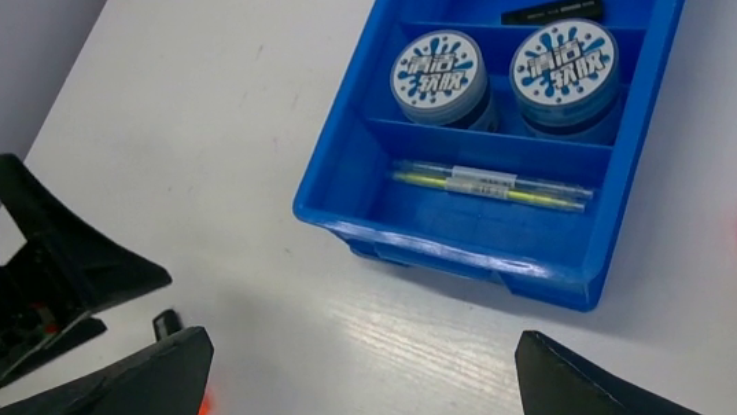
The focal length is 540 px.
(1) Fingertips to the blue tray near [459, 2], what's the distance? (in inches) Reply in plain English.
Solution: 16.0 inches, roughly.
